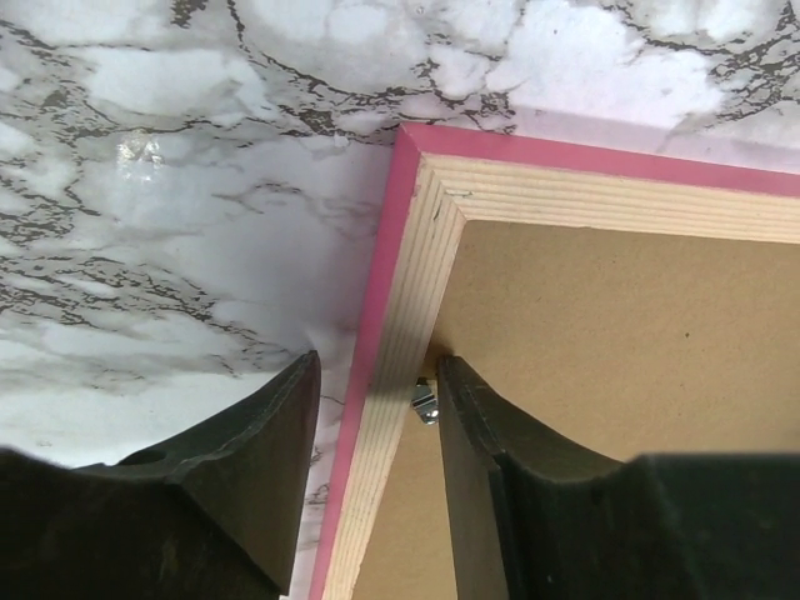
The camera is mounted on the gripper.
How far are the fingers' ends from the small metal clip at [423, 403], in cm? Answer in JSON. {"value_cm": 2.2}
